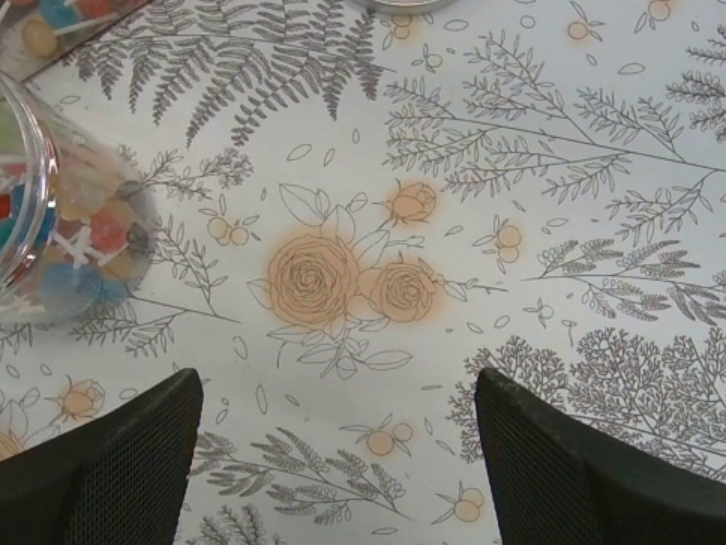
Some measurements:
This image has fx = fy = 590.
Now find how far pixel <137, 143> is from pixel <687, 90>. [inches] 9.7 inches
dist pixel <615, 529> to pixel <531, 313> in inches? 7.6 inches
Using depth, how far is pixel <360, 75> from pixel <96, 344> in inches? 6.7 inches
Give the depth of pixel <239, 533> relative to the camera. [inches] 9.9 inches
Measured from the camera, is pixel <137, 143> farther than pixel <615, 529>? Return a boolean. true
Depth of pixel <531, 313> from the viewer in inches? 10.2 inches
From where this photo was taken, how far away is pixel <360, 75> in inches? 10.6 inches
